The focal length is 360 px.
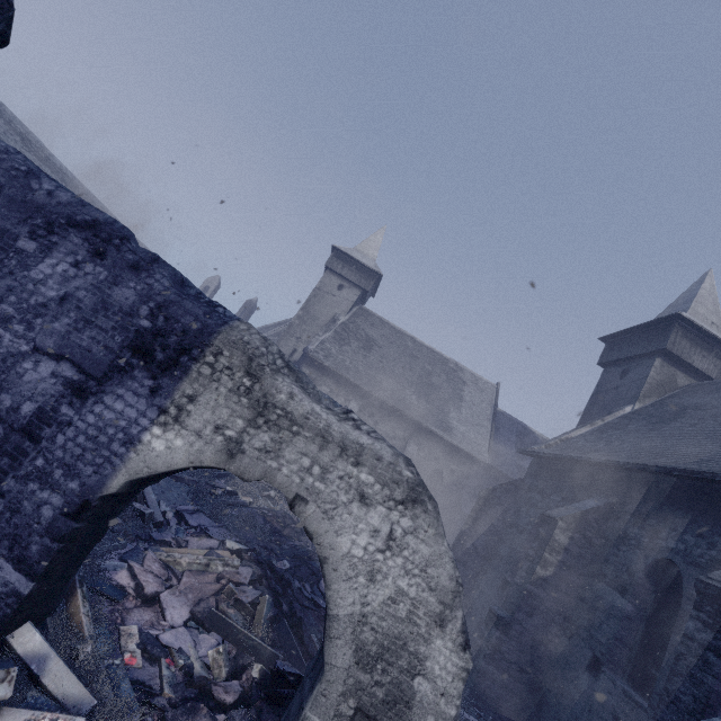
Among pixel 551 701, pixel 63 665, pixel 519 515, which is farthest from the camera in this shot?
pixel 519 515

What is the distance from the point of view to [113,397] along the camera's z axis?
13.2 ft

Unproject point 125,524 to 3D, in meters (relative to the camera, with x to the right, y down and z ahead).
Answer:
(-4.45, 3.11, 6.84)

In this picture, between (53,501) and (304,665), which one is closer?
(53,501)

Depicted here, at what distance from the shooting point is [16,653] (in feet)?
11.7

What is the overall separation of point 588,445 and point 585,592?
5.22 meters

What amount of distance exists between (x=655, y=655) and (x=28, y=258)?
1265 cm

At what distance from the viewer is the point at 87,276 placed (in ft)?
14.4

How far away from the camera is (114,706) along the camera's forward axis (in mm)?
3959

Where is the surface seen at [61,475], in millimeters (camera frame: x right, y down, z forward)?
(-3163, 1221, 3812)

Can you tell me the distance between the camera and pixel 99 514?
3.97 meters

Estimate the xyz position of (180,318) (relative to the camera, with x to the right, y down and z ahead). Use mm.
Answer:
(-2120, -499, 4254)

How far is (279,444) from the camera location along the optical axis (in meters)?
3.94

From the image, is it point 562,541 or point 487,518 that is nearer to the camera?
point 562,541

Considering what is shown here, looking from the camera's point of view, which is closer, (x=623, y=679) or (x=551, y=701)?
(x=623, y=679)

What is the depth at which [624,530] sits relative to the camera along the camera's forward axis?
356 inches

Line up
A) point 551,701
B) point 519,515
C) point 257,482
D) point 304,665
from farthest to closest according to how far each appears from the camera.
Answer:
point 257,482 > point 519,515 > point 551,701 > point 304,665

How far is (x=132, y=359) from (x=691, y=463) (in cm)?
1148

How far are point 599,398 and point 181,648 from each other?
18.5 m

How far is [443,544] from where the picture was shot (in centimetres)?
368

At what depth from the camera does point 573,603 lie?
361 inches

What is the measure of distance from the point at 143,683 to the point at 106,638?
737 mm

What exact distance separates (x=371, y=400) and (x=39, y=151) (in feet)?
79.1
